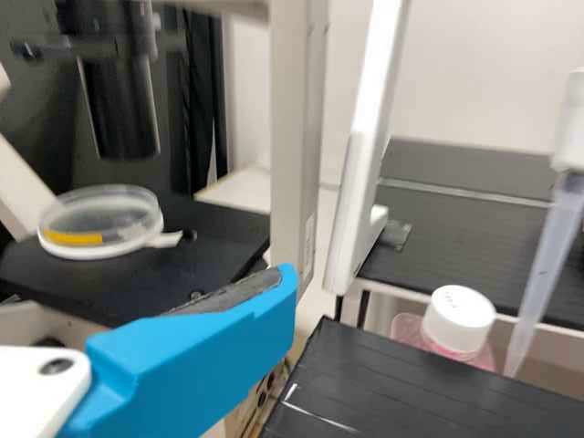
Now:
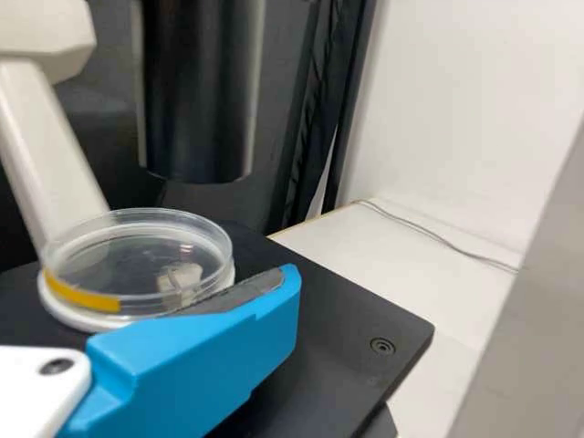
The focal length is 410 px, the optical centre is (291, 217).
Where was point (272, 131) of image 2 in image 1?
[157, 117]
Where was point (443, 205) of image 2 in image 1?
hidden
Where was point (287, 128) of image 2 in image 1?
[171, 111]
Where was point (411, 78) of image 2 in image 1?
[267, 56]
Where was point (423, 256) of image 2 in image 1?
hidden
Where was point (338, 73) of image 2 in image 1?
[205, 57]
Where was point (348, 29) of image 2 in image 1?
[206, 18]
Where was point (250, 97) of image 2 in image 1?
[151, 109]
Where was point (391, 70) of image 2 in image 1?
[250, 50]
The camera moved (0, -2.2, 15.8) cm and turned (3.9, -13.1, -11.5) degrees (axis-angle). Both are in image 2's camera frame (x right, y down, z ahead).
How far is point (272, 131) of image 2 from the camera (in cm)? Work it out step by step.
Match in image 1: (157, 117)
Lens distortion: small
Without the rotation = (157, 117) rotated by (-3.9, 13.1, 11.5) degrees = (274, 135)
Parallax in y = 135 - 131 = 4 px, too small to triangulate
Estimated depth: about 90.3 cm
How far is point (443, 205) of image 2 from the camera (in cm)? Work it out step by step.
Match in image 1: hidden, so can't triangulate
Estimated depth: about 80.6 cm
